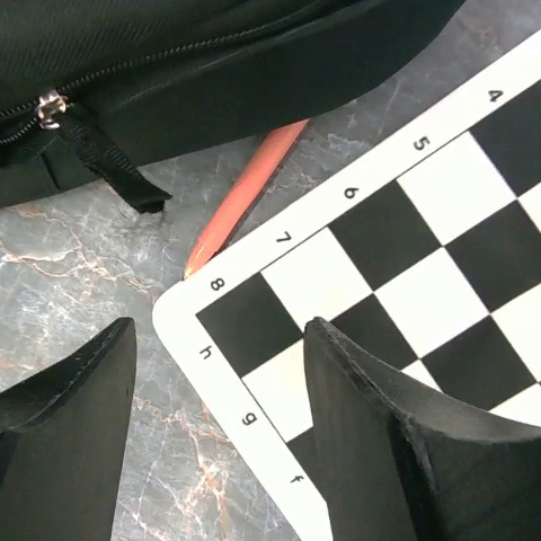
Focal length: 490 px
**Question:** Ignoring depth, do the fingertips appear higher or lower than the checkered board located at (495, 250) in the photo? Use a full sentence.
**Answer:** In the photo, the fingertips appear lower than the checkered board located at (495, 250).

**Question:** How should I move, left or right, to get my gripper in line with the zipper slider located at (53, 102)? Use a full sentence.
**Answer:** With the gripper as reference, the zipper slider located at (53, 102) sits to the left.

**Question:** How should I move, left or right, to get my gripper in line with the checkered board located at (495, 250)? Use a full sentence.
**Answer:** With the gripper as reference, the checkered board located at (495, 250) sits to the right.

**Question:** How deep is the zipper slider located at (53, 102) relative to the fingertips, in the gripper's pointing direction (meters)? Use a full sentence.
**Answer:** In the pointing direction, the distance still to close between the jaws and the zipper slider located at (53, 102) is 0.04 m.

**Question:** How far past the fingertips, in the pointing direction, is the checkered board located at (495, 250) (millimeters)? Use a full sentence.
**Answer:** In the gripper's forward direction, the gap from the tips to the checkered board located at (495, 250) measures 62 mm.

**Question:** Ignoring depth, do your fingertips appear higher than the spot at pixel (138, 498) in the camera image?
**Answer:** Yes.

